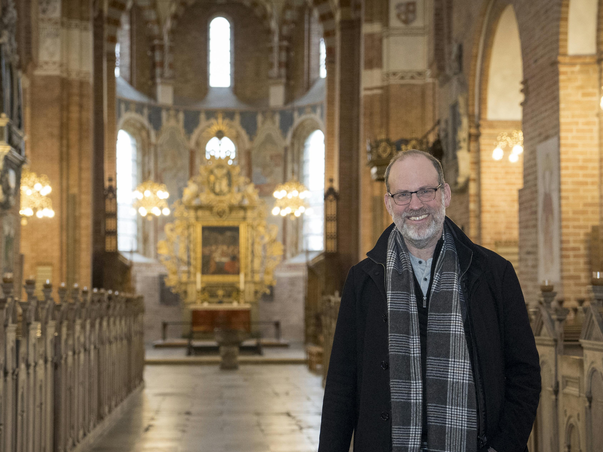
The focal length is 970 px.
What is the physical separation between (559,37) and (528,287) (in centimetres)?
324

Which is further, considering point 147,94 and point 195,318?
point 147,94

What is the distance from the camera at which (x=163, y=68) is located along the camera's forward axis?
3148cm

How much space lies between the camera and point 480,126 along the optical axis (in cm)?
1585

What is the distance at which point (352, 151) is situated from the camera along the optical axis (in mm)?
23967

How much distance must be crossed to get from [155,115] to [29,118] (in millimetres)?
11442

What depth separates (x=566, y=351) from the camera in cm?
552

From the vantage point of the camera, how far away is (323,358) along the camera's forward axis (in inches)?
623

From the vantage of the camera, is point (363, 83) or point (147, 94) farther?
point (147, 94)

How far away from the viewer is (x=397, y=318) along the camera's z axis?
8.81ft

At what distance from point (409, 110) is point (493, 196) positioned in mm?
5512

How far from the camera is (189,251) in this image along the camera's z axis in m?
26.3

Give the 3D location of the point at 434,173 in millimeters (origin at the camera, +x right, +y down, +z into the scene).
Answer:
(382, -152, 2775)

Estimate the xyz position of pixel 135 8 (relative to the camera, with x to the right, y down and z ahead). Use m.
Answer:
(-5.32, -7.00, 31.34)

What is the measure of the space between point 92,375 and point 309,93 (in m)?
22.8

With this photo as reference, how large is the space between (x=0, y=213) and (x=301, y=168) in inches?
688

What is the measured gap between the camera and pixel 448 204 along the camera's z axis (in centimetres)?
269

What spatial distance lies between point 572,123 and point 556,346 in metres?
7.03

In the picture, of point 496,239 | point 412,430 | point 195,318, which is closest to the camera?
point 412,430

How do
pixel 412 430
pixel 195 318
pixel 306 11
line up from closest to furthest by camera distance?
pixel 412 430 < pixel 195 318 < pixel 306 11

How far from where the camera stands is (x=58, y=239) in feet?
66.8

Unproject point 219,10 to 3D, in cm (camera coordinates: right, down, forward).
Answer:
(-272, -721, 3250)
